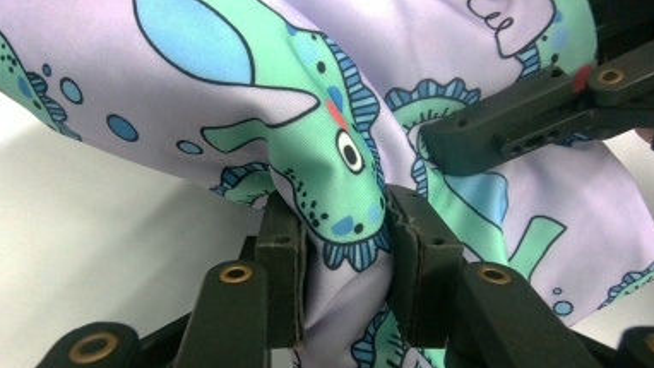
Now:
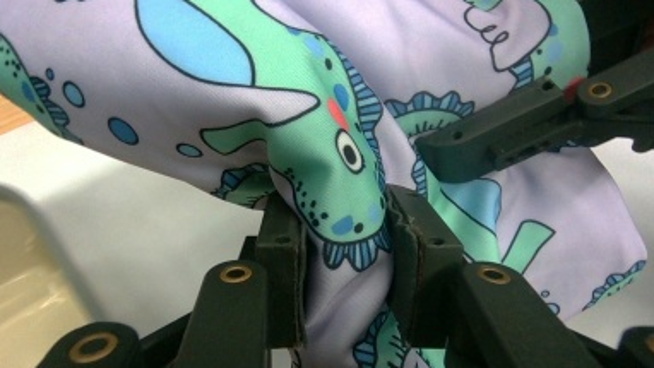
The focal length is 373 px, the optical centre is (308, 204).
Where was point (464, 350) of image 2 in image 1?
on the gripper
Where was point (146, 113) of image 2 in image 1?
moved
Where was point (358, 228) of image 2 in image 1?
moved
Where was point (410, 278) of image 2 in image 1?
on the gripper
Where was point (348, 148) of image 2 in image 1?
moved
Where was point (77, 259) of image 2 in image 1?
out of view
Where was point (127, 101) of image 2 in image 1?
moved
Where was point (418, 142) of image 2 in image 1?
moved
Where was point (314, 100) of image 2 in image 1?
moved
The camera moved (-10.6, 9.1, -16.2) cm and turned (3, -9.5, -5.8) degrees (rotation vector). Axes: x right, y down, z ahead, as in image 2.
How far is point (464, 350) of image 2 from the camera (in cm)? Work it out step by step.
In image 1: it moves with the camera, so can't triangulate
Depth ≈ 6.9 cm
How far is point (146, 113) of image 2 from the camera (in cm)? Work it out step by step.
In image 1: it moved, so can't triangulate
Depth ≈ 7.3 cm
